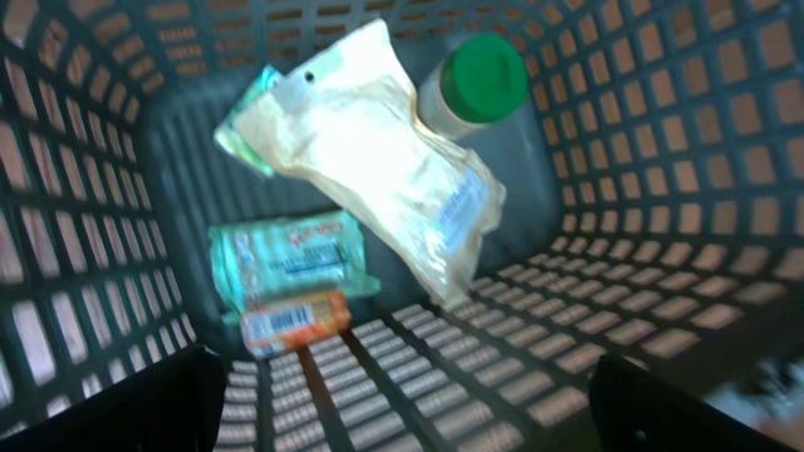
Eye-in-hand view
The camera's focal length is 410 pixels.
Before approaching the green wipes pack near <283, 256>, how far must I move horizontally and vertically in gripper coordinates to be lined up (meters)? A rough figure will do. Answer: left: 0.10 m, then down: 0.09 m
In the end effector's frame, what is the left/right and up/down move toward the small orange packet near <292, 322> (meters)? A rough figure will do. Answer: left: 0.08 m, then down: 0.12 m
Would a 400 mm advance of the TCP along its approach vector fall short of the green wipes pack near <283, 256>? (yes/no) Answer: no
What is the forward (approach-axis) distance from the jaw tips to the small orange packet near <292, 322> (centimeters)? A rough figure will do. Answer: 16 cm
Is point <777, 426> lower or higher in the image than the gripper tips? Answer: lower
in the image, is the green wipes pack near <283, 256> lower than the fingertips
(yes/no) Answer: no
